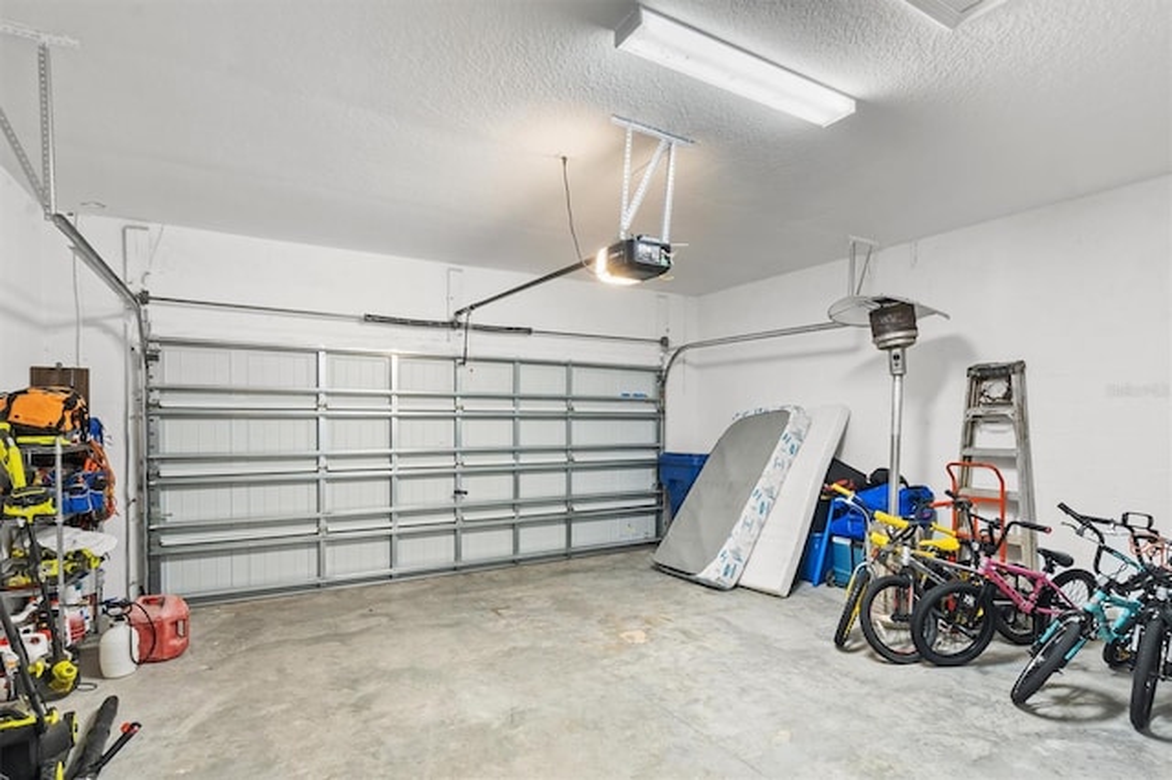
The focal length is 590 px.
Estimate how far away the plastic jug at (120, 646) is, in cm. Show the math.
Opposite edges: (118, 620), (118, 678)
Real size ≈ 31.2 cm
Apparent size = 678 - 620 = 58 px
Distance = focal length * real size / apparent size = 590 * 31.2 / 58 = 317.4 cm
